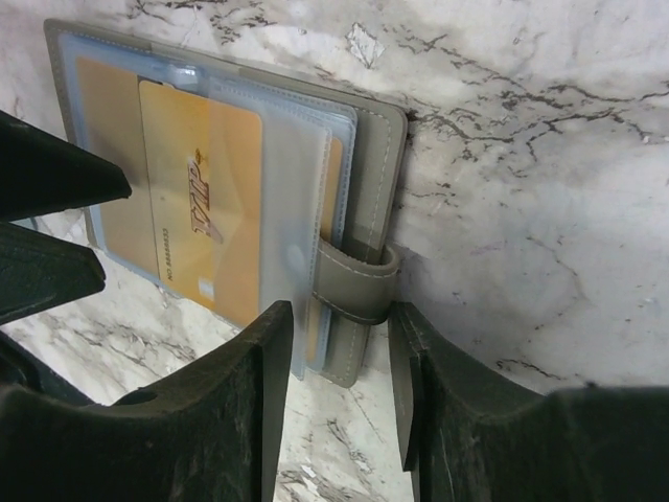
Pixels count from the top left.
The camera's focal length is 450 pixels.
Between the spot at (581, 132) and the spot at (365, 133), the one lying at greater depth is the spot at (365, 133).
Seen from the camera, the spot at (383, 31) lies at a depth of 119 mm.
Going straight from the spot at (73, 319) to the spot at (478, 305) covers 273 mm.
